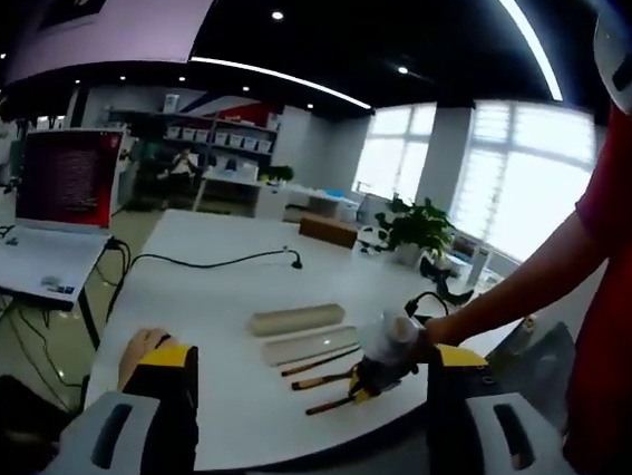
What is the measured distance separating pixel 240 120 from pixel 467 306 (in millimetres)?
6046

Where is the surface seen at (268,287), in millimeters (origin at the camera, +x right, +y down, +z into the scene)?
(-133, 137, 636)

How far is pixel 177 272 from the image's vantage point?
564 mm

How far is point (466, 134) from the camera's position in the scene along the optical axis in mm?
2366

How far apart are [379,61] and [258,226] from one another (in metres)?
3.49

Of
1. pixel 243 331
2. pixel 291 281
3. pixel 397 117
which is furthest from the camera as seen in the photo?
pixel 397 117

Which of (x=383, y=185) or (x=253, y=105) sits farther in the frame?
(x=253, y=105)

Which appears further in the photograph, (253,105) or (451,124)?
(253,105)

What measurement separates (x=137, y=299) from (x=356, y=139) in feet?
17.26

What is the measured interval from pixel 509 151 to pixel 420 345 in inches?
112.12

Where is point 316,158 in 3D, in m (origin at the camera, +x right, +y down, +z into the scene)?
(-0.010, -2.110, 6.108)

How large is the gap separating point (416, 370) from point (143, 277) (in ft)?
2.09

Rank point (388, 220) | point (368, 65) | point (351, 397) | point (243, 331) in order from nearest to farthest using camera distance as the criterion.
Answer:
1. point (351, 397)
2. point (243, 331)
3. point (388, 220)
4. point (368, 65)

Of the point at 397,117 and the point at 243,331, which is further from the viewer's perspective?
the point at 397,117

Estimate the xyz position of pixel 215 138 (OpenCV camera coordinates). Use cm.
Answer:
(-243.4, -238.0, 499.0)

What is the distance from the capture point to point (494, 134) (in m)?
2.05

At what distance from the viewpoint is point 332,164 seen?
18.765 ft

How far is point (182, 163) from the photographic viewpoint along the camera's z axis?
385.1 cm

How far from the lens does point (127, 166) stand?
297.3 centimetres

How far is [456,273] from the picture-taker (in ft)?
3.73

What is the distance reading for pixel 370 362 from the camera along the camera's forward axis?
32.2 cm

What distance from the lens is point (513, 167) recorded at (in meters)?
1.85

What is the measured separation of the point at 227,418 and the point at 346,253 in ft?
3.02
